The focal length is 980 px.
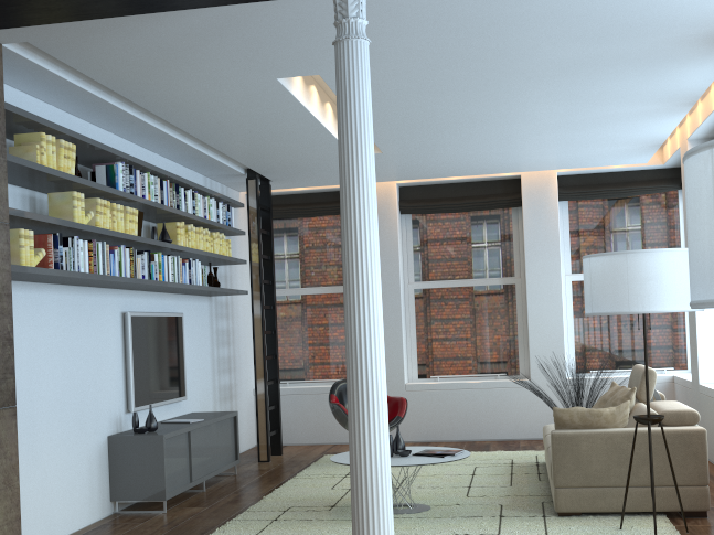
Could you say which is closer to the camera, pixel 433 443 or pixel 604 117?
pixel 604 117

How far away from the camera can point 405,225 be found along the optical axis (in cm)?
1169

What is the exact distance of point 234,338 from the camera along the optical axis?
429 inches

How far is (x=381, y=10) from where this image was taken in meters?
5.18

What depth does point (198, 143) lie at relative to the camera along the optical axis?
8.76m

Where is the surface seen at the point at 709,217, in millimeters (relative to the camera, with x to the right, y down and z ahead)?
(783, -110, 2200)

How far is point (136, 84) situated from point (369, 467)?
11.1ft

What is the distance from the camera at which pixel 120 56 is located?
5780 millimetres

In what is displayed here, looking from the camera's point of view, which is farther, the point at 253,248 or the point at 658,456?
the point at 253,248

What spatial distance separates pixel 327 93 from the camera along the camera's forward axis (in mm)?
8160

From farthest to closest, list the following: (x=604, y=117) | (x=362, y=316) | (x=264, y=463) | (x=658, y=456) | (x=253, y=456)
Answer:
(x=253, y=456) → (x=264, y=463) → (x=604, y=117) → (x=658, y=456) → (x=362, y=316)

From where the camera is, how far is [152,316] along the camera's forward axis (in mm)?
8325

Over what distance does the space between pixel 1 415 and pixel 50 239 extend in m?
1.24

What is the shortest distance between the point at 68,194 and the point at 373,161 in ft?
9.32

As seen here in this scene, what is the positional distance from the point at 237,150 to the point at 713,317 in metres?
4.71

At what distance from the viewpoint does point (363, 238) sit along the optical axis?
4.24 m

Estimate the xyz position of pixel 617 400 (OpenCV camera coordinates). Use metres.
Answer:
(1.96, 1.00, 7.34)

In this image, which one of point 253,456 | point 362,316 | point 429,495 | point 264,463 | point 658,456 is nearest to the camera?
point 362,316

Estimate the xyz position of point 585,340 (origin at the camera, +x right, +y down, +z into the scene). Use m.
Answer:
(2.63, 0.84, 11.27)

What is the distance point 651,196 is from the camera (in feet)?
37.0

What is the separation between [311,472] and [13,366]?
13.8ft

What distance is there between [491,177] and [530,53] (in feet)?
16.8

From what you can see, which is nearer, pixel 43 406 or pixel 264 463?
pixel 43 406
